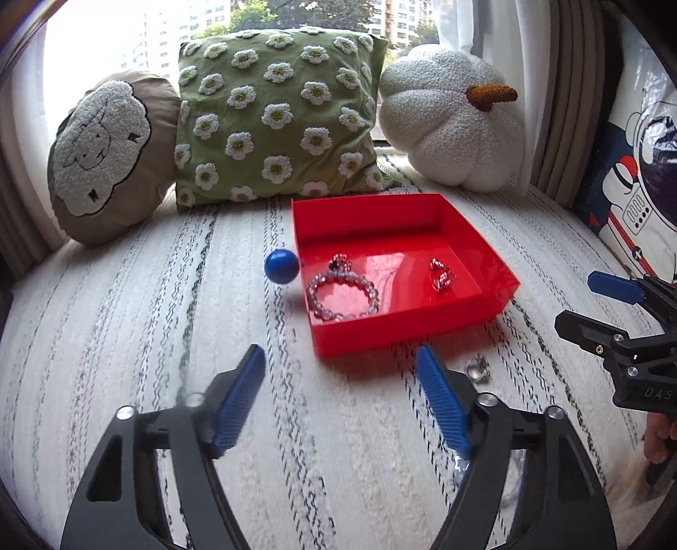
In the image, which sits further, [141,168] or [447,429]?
[141,168]

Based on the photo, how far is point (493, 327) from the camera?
0.237m

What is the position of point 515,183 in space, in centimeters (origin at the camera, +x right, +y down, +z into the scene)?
(41.1, -22.5, 46.8)

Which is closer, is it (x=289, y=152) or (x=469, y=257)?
(x=469, y=257)

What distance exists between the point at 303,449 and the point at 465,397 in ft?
0.462

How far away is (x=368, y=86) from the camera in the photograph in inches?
15.59

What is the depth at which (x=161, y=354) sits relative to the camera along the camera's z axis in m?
0.211

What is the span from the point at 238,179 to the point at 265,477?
388 millimetres

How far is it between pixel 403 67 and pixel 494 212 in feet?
1.103

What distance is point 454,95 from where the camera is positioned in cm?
34.8

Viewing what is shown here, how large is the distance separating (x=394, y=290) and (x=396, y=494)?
0.648ft

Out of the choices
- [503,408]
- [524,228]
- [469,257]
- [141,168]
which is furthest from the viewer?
[524,228]

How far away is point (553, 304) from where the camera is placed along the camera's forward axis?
256 mm

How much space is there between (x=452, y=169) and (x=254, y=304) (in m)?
0.406

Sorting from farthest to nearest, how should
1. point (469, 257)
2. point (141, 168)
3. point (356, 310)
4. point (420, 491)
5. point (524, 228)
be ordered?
point (524, 228)
point (141, 168)
point (469, 257)
point (356, 310)
point (420, 491)

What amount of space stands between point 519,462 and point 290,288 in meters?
0.283

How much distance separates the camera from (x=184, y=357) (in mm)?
211

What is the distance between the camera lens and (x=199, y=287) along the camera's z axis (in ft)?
0.900

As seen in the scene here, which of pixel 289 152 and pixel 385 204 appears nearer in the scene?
pixel 385 204

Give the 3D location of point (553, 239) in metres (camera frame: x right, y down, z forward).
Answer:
(0.409, -0.078, 0.363)

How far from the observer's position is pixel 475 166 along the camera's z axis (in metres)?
0.402

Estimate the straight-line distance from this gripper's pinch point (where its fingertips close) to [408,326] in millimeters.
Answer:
95

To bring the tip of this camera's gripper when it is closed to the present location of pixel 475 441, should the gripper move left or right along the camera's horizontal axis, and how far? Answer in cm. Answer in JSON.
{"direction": "right", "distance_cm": 3.9}

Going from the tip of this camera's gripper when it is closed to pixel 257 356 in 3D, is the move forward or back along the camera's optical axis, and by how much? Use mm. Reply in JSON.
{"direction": "back", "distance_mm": 30}

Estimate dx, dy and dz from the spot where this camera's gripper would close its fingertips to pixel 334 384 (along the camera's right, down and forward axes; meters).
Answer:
(-0.002, 0.049, 0.070)

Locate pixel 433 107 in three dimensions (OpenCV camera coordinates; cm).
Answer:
(16.9, -30.8, 36.4)

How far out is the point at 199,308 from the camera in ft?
0.830
